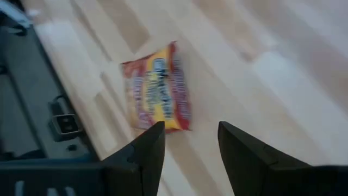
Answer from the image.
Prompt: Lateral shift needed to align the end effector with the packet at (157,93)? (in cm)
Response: 3.9cm to the left

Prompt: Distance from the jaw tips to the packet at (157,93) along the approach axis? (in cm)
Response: 14.2cm

